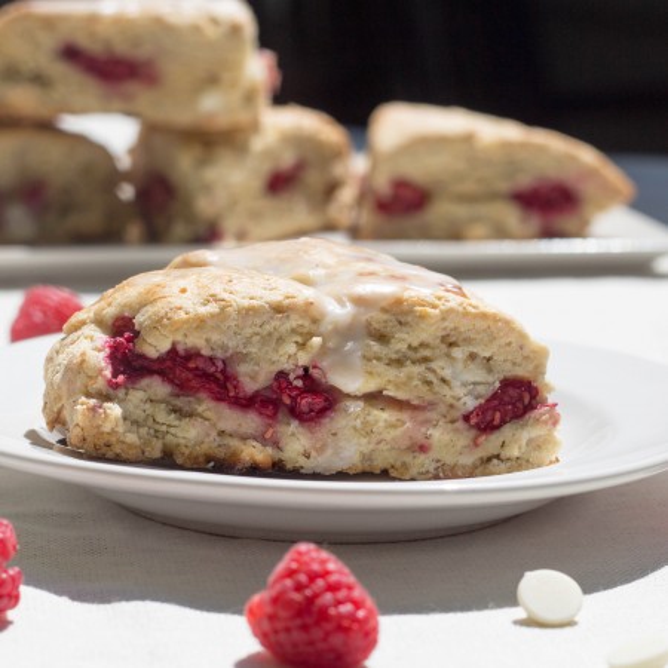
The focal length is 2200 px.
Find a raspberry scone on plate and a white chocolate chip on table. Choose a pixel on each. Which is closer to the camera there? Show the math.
Raspberry scone on plate: at (303, 368), depth ≈ 39.3 cm
White chocolate chip on table: at (549, 597), depth ≈ 34.6 cm
Depths: 34.6 < 39.3
Closer to the camera: white chocolate chip on table
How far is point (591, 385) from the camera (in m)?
0.436
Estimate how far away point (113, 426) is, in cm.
38.5
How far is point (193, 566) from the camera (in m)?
0.366
